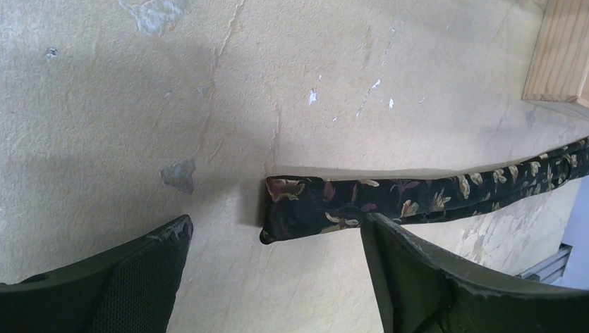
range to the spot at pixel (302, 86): 17.1 centimetres
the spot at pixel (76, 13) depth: 10.9 centimetres
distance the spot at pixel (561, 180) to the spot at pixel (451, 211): 31.3 centimetres
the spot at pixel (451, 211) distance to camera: 28.9 centimetres
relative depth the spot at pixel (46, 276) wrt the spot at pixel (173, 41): -5.3 centimetres
